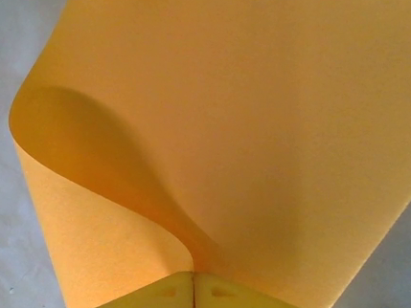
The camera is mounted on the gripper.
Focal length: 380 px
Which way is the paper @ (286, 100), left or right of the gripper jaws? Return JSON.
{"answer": "right"}
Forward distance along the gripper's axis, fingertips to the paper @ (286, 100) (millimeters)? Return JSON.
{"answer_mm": 8}
